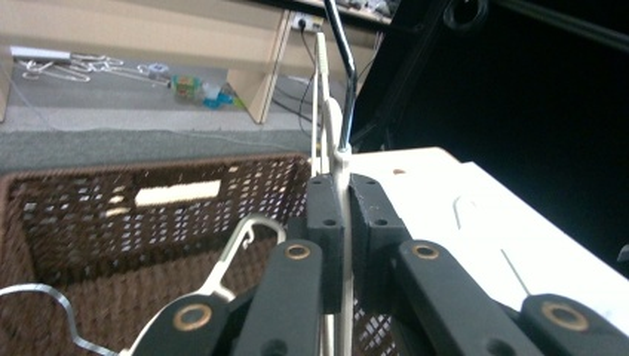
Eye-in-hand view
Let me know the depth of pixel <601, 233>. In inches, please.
Looks like 40.6 inches.
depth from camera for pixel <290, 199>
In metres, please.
Estimated at 0.399 metres.
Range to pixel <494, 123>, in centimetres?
The camera is 127.3 centimetres from pixel <494, 123>.
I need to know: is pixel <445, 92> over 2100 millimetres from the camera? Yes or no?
No.
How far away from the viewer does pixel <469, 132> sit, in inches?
Depth: 53.6 inches.
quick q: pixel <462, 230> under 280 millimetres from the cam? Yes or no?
No.
